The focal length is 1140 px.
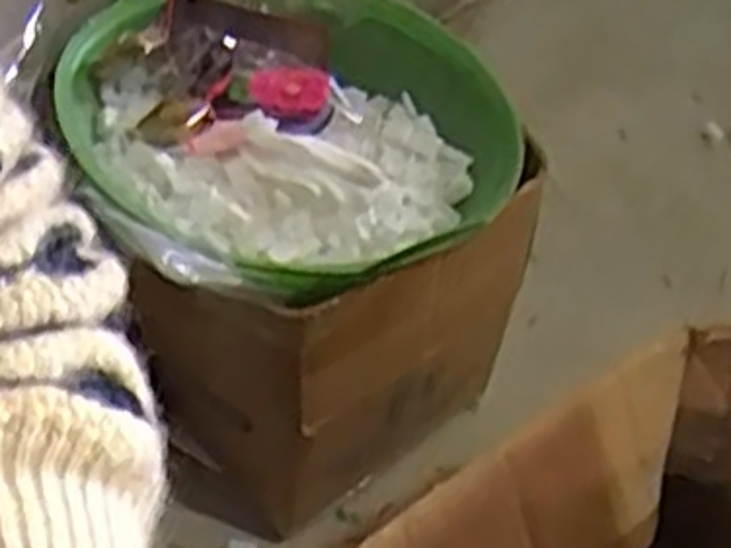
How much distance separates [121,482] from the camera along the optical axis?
10.48 inches

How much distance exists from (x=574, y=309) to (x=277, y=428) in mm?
429

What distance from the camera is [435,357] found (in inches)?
40.86

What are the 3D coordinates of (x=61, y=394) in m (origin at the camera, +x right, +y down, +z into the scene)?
(-0.071, 0.028, 0.260)

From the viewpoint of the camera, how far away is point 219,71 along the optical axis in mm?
992

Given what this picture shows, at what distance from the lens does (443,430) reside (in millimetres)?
1140

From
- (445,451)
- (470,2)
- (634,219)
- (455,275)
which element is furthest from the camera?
(470,2)

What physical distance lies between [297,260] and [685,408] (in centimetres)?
32.0

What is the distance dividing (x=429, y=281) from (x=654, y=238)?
0.594 metres

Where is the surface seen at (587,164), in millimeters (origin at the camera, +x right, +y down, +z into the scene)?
(268, -134, 1432)

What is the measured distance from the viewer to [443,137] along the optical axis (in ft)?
3.428

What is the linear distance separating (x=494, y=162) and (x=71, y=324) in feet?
2.441

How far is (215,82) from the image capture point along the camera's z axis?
0.988 m

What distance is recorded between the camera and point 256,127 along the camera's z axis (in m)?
0.949

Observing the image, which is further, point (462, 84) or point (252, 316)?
point (462, 84)

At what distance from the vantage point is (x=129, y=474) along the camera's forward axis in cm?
26.8

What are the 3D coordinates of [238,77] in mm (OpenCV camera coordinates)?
(-111, -173, 993)

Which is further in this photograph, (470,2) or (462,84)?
(470,2)

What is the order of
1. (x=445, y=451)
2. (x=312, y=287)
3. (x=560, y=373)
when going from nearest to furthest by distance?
(x=312, y=287) < (x=445, y=451) < (x=560, y=373)

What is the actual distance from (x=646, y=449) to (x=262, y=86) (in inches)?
17.37

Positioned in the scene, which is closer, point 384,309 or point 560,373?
point 384,309

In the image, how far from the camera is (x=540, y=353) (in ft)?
4.204

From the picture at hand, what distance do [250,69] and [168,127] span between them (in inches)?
3.70
